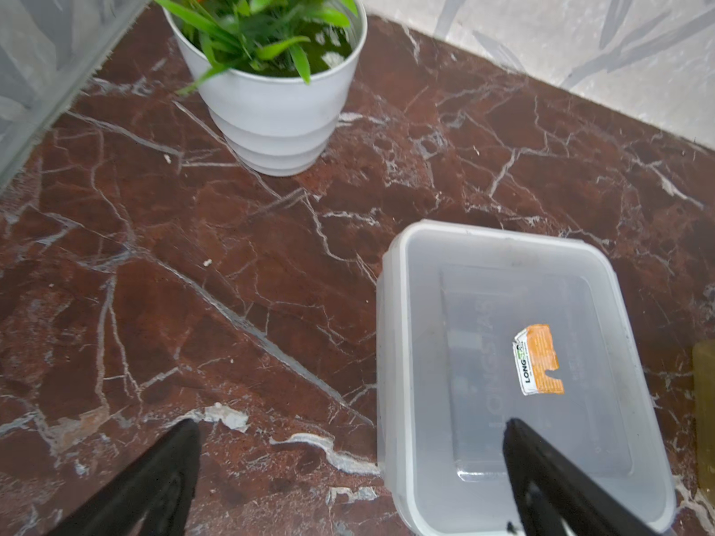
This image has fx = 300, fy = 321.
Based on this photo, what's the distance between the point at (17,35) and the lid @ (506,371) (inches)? 20.0 inches
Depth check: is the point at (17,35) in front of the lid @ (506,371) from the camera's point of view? no
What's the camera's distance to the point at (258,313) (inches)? 9.5 inches
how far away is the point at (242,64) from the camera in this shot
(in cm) 17.2 centimeters
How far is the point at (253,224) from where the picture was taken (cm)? 26.6 centimeters
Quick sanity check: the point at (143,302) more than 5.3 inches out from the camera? yes
